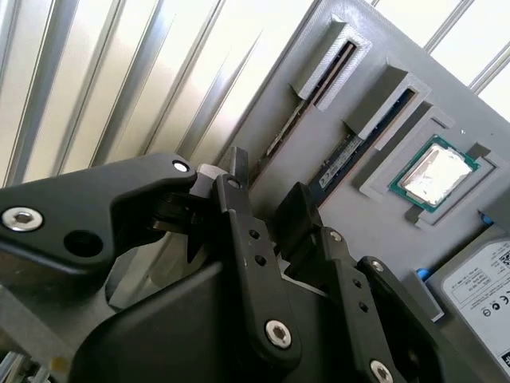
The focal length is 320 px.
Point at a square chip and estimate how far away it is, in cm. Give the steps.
Location: (438, 169)
Edges: (410, 200), (457, 150)
Apparent span = √((457 − 410)² + (200 − 150)²) = 69 px
Physical span ≈ 3.6 cm
Depth = focal length × physical span / apparent span = 320 × 3.6 / 69 = 16.7 cm
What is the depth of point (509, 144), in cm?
18.2
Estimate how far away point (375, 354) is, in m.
0.07
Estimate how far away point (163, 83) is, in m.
0.16
